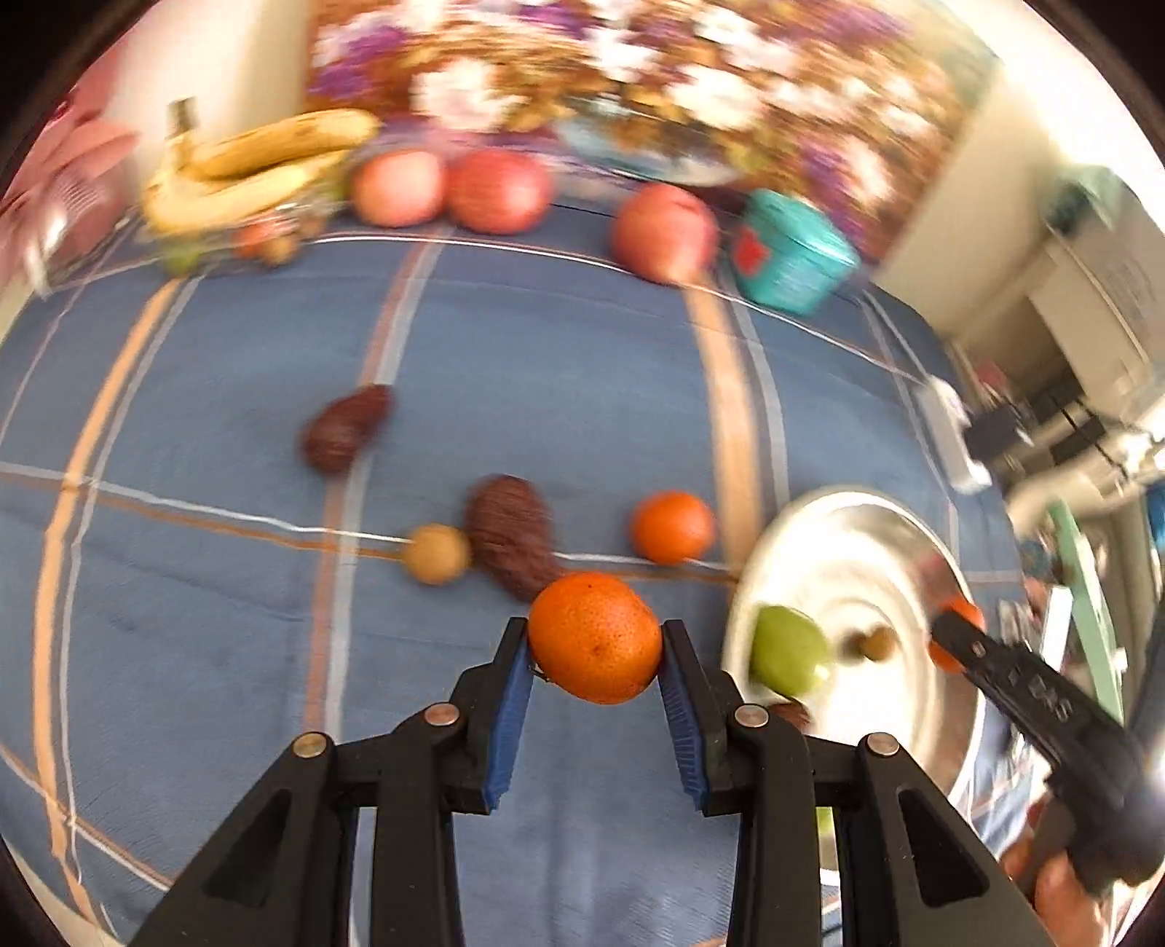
gripper aperture needed for the orange? A rough figure will do. Tell me briefly. I'd put it at 3 centimeters.
What's the camera's distance to the orange? A rough figure will do. Tell me briefly. 10 centimeters.
What's the camera's distance to the steel bowl? A rough figure will do. Tell me briefly. Estimated at 25 centimeters.
